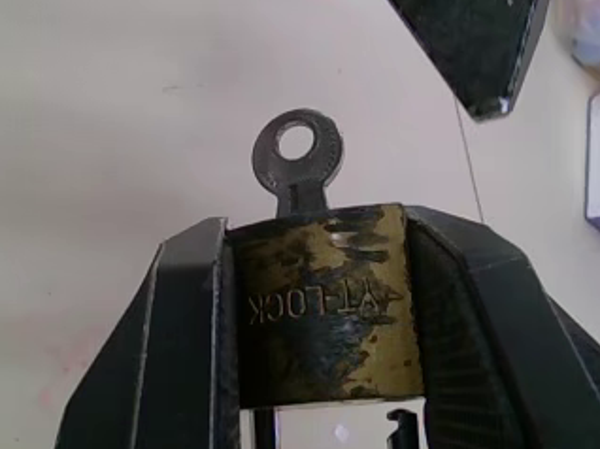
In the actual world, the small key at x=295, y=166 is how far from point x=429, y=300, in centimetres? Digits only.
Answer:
3.3
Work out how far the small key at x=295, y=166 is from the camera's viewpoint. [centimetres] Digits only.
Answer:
11.0
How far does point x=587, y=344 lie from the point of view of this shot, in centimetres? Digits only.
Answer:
7.0
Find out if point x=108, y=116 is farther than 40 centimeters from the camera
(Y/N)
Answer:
N.
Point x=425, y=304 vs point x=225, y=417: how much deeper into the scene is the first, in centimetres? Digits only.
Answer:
2.3
